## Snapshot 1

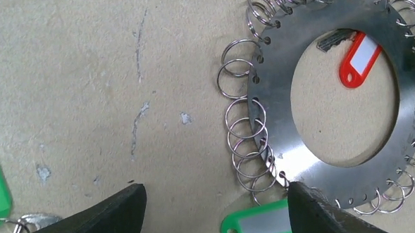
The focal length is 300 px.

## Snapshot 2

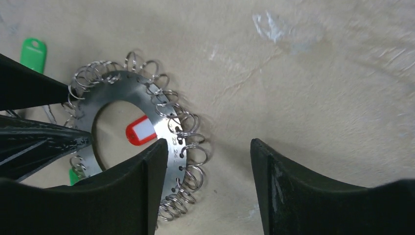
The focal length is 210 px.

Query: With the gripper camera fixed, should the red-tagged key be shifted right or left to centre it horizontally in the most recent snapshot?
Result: Right
